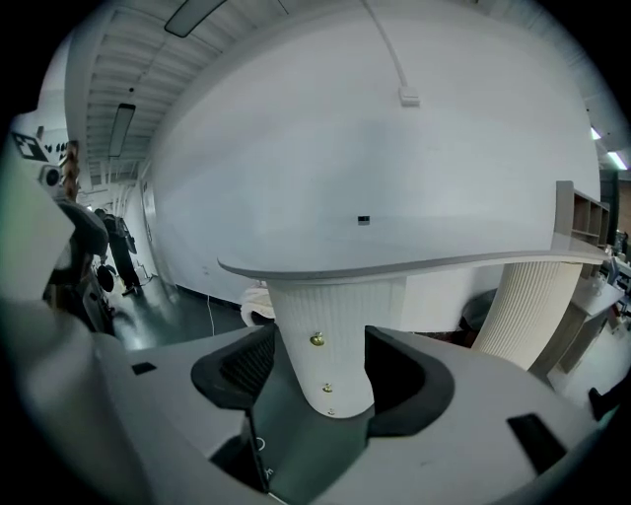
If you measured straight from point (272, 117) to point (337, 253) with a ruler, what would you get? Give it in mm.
942 millimetres.

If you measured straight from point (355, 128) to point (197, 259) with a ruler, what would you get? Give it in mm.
1673 millimetres.

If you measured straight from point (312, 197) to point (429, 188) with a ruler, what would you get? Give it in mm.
554 millimetres.

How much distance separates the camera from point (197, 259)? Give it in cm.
125.6 centimetres.

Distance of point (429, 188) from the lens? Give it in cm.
53.8 centimetres.

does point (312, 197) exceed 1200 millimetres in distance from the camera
No.

